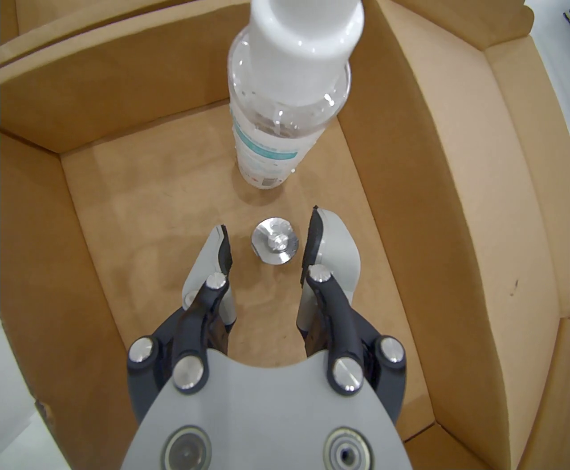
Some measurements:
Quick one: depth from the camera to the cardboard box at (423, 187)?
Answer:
~121 mm
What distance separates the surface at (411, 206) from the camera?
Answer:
~133 mm
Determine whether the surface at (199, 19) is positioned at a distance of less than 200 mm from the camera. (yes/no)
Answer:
yes
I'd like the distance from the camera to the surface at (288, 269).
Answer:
~159 mm
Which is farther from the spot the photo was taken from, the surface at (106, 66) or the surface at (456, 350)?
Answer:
the surface at (456, 350)
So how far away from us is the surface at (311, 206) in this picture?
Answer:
~163 mm
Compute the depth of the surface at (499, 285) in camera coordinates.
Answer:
~115 mm
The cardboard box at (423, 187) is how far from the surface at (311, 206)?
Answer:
~74 mm
